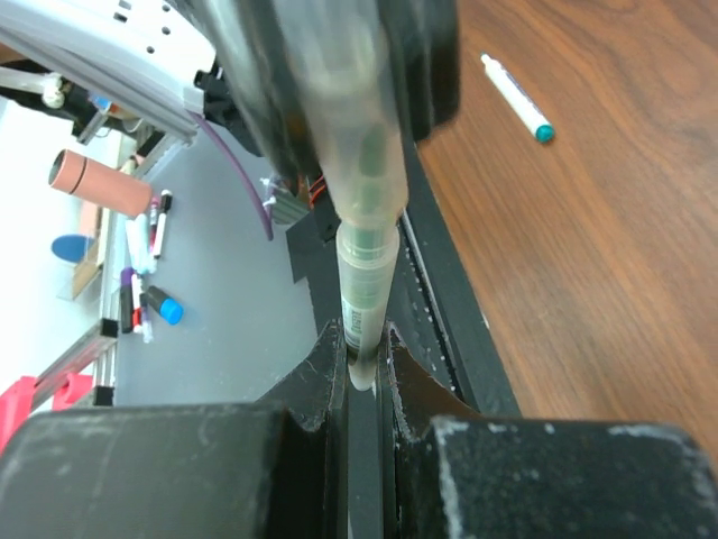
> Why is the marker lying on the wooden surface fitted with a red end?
Its end is teal, not red.
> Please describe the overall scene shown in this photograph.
A dark two-fingered gripper holds a translucent, whitish tubular object in the centre of the view. To the right is a brown wood-grain surface with a marker lying on it, while to the left a grey surface holds several markers and a pinkish cylindrical container. Metal framing and some cables are also visible.
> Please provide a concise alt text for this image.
A robotic gripper grasps a pale tubular object beside a wood-grain surface and a grey work area.
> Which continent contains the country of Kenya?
Kenya is located in Africa.
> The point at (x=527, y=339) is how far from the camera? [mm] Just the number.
282
